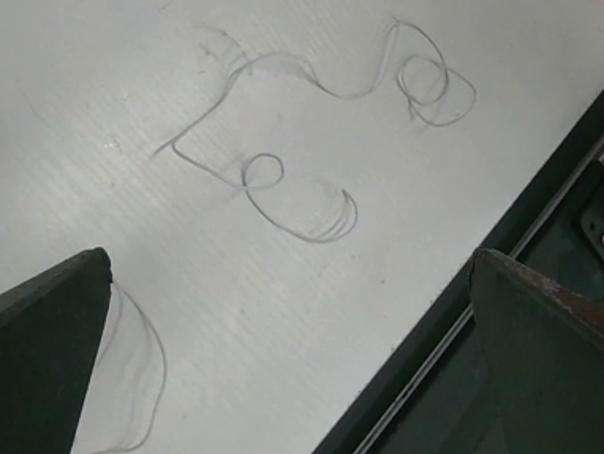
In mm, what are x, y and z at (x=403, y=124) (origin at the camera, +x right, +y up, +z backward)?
(71, 72, -431)

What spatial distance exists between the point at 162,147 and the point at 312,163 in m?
0.10

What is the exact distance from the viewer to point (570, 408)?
0.10 metres

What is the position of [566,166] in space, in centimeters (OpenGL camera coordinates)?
(21.7, 5.0, -50.8)

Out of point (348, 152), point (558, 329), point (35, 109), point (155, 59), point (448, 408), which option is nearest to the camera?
point (558, 329)

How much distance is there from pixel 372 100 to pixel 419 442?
0.779ft

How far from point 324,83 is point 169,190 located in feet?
0.41

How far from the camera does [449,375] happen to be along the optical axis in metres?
0.45

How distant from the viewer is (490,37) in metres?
0.46

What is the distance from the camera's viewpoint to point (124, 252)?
1.144ft

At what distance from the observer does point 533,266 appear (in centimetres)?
48.3

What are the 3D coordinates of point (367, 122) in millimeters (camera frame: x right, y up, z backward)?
(44, 71, -418)

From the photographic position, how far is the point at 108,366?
0.35 meters

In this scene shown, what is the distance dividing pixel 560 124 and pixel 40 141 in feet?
1.28

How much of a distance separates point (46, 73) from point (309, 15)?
167mm

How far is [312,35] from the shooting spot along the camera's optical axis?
0.40m

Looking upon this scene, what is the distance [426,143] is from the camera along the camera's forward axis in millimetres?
439

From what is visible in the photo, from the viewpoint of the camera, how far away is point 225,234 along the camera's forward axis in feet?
1.23

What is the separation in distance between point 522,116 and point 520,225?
85 millimetres

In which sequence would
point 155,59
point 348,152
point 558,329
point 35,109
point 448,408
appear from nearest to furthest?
1. point 558,329
2. point 35,109
3. point 155,59
4. point 348,152
5. point 448,408

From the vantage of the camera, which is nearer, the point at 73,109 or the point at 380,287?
the point at 73,109

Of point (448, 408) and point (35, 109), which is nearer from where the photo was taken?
point (35, 109)

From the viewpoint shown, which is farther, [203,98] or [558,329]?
[203,98]
